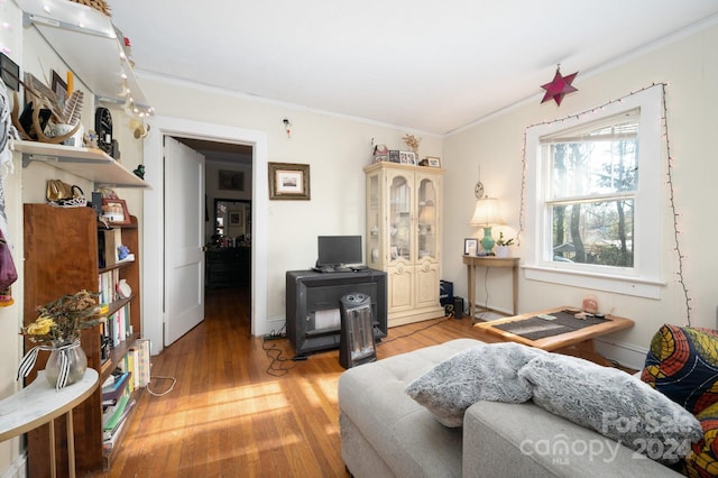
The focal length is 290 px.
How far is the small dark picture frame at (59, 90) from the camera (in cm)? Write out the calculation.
Endpoints: (51, 70), (66, 100)
True size ≈ 18.2 cm
Apparent size = √((66 - 51)² + (100 - 70)²) = 34 px
Distance = focal length × true size / apparent size = 290 × 18.2 / 34 = 155.2 cm
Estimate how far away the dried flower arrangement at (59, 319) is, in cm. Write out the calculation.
Endpoints: (21, 334), (99, 296)
True size ≈ 32.9 cm
Apparent size = √((99 - 21)² + (334 - 296)²) = 87 px
Distance = focal length × true size / apparent size = 290 × 32.9 / 87 = 109.7 cm
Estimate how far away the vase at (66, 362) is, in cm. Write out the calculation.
Endpoints: (45, 373), (87, 359)
True size ≈ 16.2 cm
Apparent size = √((87 - 45)² + (373 - 359)²) = 44 px
Distance = focal length × true size / apparent size = 290 × 16.2 / 44 = 106.8 cm
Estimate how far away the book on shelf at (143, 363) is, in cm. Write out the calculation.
Endpoints: (141, 339), (143, 387)
True size ≈ 33.5 cm
Apparent size = √((143 - 141)² + (387 - 339)²) = 48 px
Distance = focal length × true size / apparent size = 290 × 33.5 / 48 = 202.4 cm
